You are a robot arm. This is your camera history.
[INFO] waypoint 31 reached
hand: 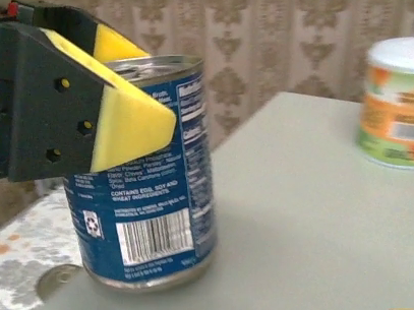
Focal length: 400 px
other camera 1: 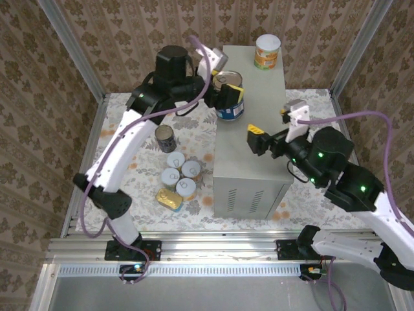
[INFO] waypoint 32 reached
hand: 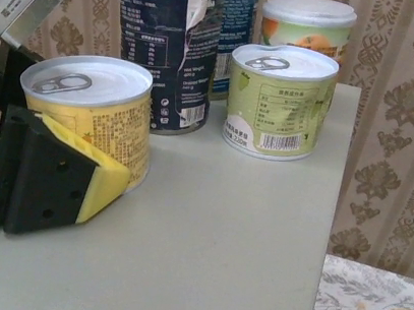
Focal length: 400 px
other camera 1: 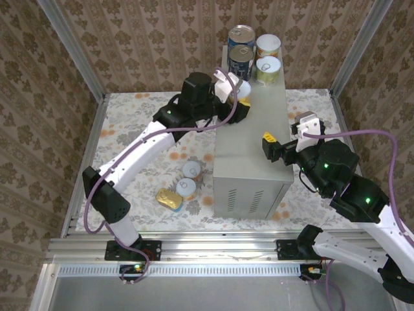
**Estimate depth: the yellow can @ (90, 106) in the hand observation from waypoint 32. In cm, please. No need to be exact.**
20

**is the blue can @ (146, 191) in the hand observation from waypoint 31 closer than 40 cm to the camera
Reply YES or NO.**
YES.

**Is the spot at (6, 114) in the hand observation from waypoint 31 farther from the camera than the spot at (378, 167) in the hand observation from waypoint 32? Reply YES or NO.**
NO.

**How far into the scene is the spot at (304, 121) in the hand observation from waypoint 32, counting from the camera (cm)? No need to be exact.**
28

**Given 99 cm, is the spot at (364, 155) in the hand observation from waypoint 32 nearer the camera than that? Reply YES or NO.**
YES.

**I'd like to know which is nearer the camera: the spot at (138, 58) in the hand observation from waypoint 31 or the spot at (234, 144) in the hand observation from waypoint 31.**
spot at (138, 58) in the hand observation from waypoint 31

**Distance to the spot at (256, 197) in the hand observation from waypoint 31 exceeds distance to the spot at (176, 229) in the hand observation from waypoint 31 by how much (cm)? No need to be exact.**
11

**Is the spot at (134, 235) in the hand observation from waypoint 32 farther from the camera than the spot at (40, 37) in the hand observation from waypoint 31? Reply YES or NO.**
YES.

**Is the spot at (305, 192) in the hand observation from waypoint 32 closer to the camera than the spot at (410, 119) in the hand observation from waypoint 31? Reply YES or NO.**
YES.

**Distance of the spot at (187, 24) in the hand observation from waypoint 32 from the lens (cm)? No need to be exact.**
27

